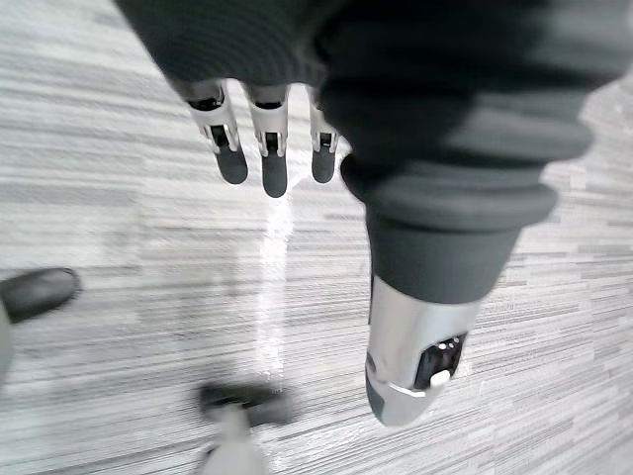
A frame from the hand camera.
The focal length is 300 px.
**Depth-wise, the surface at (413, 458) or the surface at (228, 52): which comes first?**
The surface at (228, 52).

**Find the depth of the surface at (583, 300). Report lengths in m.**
0.989 m.

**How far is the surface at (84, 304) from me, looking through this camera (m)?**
0.485 m.

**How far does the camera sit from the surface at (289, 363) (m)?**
0.590 m.

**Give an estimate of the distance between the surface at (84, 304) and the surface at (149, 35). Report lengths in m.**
0.560 m.

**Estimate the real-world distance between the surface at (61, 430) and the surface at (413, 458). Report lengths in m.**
0.698 m.

